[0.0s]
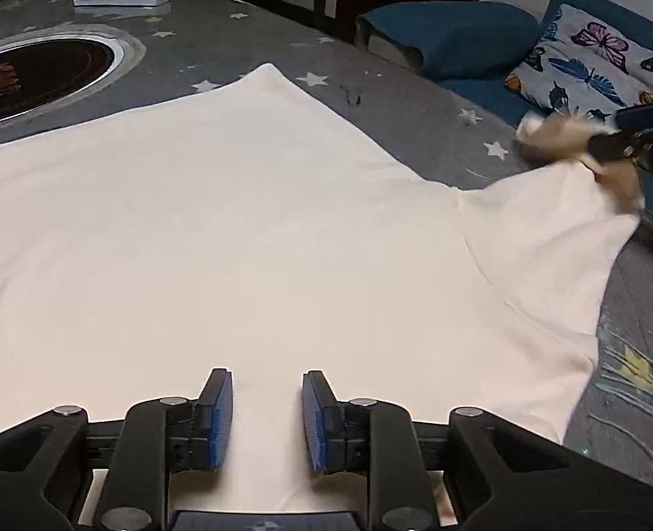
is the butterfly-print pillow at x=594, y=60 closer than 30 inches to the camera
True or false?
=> false
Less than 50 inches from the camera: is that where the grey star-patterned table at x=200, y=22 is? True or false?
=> true
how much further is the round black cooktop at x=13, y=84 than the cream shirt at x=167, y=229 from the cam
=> 5.9 inches
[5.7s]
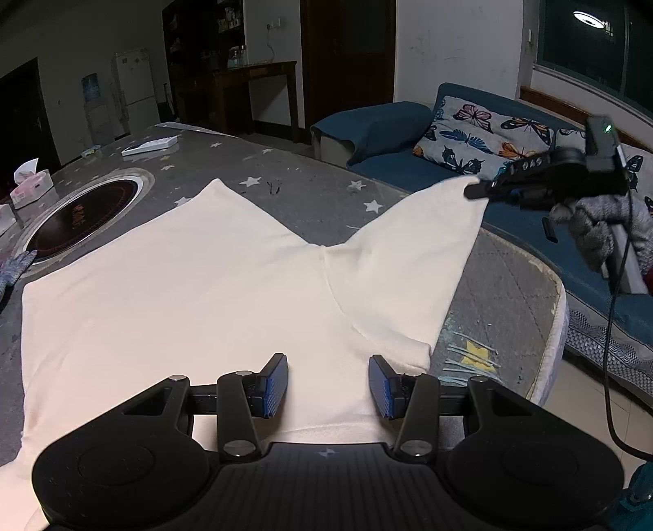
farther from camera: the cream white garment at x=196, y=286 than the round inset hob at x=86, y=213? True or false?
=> false
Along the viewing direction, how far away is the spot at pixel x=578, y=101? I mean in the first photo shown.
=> 46.9 inches
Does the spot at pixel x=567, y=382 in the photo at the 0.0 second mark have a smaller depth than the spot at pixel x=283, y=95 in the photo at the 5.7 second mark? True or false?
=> true
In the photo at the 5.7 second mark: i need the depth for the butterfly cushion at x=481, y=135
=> 45.3 inches
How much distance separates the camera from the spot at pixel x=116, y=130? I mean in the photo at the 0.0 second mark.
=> 11.5 inches
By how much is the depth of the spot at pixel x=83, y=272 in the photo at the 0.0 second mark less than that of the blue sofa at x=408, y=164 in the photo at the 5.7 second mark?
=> 38.7 inches
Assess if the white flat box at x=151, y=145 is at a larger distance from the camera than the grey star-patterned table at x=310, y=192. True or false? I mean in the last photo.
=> true
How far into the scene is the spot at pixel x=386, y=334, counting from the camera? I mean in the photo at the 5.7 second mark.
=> 7.2 inches
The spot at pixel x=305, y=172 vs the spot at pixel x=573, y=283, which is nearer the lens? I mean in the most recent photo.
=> the spot at pixel x=305, y=172
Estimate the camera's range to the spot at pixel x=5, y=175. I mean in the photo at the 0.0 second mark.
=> 9.6 inches
